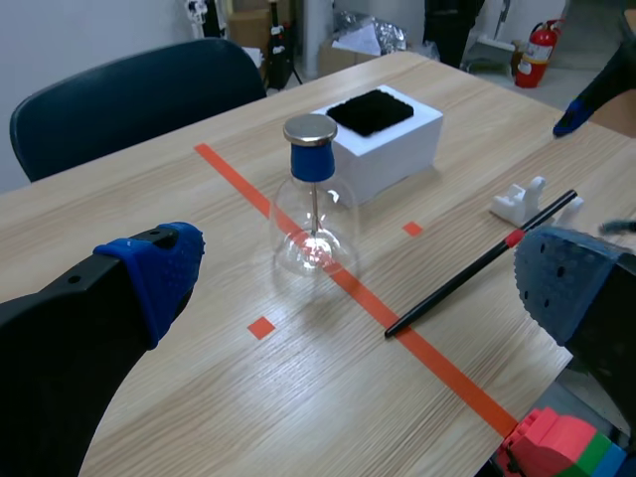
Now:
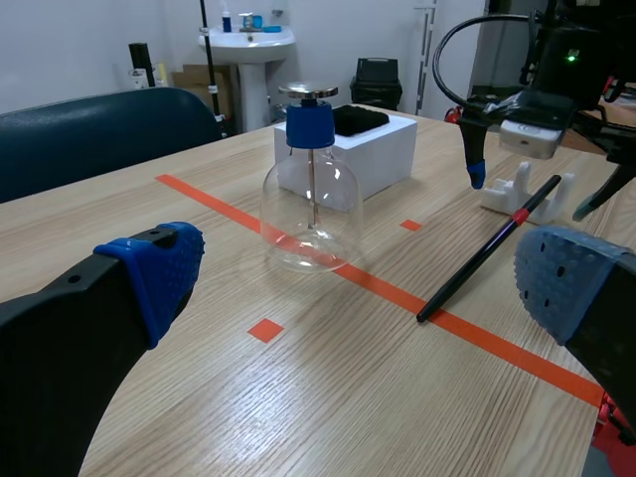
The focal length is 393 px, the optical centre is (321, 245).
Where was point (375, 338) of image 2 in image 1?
[345, 347]
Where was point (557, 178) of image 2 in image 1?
[573, 194]
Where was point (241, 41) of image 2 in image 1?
out of view
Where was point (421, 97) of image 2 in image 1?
[507, 9]
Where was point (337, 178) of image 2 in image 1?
[335, 202]
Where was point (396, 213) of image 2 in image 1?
[403, 212]
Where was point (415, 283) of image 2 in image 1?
[396, 296]
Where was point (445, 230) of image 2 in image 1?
[444, 237]
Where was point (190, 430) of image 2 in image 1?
[194, 405]
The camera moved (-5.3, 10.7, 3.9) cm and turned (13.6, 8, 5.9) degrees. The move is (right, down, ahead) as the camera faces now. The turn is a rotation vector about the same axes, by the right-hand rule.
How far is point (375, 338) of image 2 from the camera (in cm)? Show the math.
Same point in image 1: (345, 347)
Lens distortion: small
Corrected for the turn = (345, 347) rotated by (-13.6, -8, -5.9) degrees = (306, 455)
Parallax in y = 455 - 338 = 117 px
Pixels from centre = 455 - 245 = 210 px
Depth = (focal length × move down - pixels from centre × move ahead) / parallax = (393 × 10.7 - 210 × 3.9) / 117 = (4205.1 - 819) / 117 = 3386.1 / 117 = 28.9 cm
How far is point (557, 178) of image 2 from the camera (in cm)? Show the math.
Same point in image 1: (573, 194)
Lens distortion: small
Corrected for the turn = (573, 194) rotated by (-13.6, -8, -5.9) degrees = (498, 267)
Parallax in y = 267 - 178 = 89 px
Pixels from centre = 267 - 245 = 22 px
Depth = (focal length × move down - pixels from centre × move ahead) / parallax = (393 × 10.7 - 22 × 3.9) / 89 = (4205.1 - 85.8) / 89 = 4119.3 / 89 = 46.3 cm
